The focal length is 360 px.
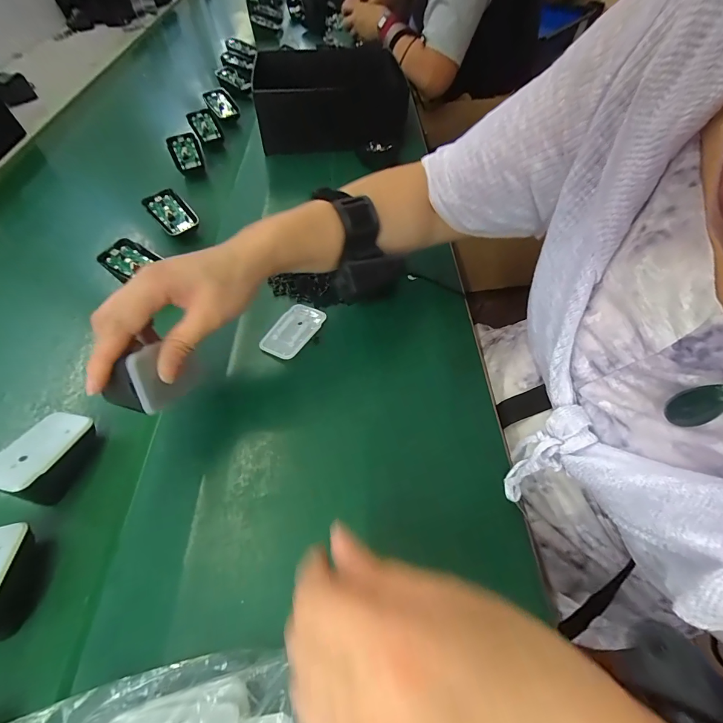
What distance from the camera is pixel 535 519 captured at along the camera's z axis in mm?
311

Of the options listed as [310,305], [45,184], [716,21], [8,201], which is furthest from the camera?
[45,184]

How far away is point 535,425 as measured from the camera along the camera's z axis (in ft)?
1.032

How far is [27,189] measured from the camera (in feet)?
1.889

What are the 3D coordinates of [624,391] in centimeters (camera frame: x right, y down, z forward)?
(15.1, 1.7, 20.5)

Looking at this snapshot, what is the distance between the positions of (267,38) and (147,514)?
1118mm

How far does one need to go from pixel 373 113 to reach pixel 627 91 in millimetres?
454

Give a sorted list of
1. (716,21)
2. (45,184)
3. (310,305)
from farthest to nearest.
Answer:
(45,184) > (310,305) > (716,21)

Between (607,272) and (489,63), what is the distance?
0.895 metres

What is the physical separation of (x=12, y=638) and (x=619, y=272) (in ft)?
1.444

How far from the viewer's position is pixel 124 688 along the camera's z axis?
0.646 ft

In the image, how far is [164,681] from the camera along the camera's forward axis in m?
0.201

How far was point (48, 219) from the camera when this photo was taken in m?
0.598

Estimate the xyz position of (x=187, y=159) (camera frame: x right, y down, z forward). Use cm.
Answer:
(-25.8, -29.9, 53.0)

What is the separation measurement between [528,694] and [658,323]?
17.6cm

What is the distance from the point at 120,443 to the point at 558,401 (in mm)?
351

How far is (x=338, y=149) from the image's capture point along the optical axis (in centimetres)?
57.0

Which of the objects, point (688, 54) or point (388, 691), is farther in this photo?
point (688, 54)

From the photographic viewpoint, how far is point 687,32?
16.8cm

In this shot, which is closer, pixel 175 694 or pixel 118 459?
pixel 175 694

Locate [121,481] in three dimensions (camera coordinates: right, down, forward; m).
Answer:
(-0.201, 0.101, 0.299)

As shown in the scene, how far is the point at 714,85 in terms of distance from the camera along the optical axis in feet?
0.520

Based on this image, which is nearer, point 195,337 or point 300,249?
point 195,337
